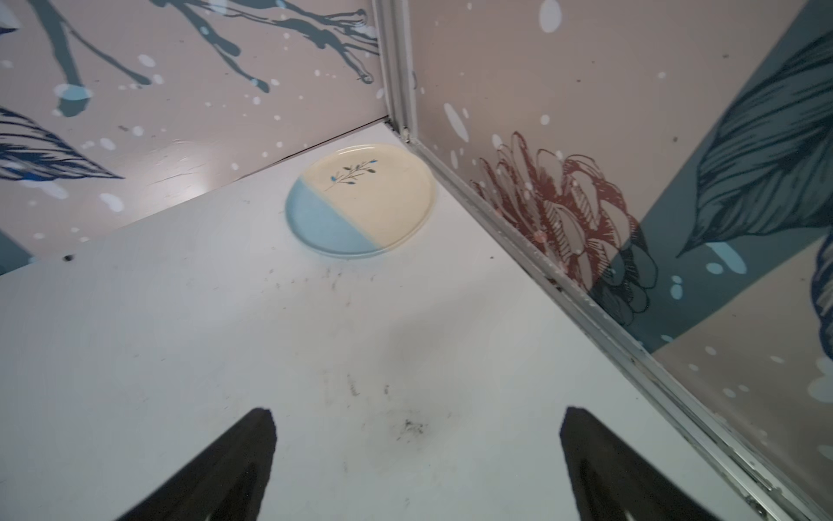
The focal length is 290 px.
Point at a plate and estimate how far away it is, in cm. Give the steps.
Location: (361, 200)
Opposite edges: (293, 233), (428, 169)
Size in pixels = sqrt((428 - 293)^2 + (233 - 169)^2) = 149 px
Physical size ≈ 20.5 cm
Distance from the camera = focal length * physical size / size in pixels = 290 * 20.5 / 149 = 39.9 cm
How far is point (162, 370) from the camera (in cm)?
28.7
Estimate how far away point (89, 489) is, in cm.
23.4
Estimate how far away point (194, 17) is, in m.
0.368
